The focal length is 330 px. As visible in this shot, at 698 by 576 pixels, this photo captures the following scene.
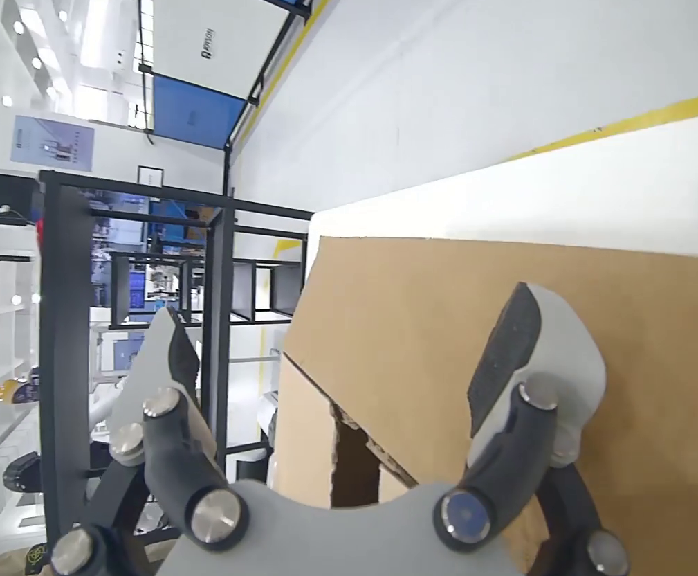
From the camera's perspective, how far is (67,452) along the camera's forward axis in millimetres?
784

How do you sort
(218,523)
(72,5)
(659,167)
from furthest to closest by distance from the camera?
(72,5) > (659,167) > (218,523)

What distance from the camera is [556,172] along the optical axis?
0.810ft

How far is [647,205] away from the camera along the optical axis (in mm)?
194

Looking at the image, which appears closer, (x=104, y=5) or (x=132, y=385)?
(x=132, y=385)

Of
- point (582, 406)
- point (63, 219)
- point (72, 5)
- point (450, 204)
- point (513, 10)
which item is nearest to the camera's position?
point (582, 406)

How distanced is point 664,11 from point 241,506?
1.137 meters

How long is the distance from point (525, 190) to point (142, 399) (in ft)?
0.964

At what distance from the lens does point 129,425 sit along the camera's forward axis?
8.0cm

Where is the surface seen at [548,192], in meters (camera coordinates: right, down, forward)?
(0.157, -0.073, 0.252)

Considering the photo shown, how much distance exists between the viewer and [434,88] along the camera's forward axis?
1284 mm

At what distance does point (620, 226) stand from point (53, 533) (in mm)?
1050

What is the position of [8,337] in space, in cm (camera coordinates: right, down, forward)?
(-434.7, 65.1, 412.1)

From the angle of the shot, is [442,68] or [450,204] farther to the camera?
[442,68]

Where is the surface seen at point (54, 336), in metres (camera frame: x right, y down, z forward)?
(-0.596, 0.102, 0.665)

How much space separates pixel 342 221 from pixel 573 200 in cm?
39.7

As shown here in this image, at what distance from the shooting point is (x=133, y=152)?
3769 mm

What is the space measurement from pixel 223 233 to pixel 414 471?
76.1cm

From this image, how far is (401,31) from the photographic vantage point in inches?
58.65

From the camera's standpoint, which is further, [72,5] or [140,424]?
[72,5]

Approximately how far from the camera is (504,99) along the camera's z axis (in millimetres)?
1006

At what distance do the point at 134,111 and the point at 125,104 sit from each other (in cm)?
13.9

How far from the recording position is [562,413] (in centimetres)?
7.6
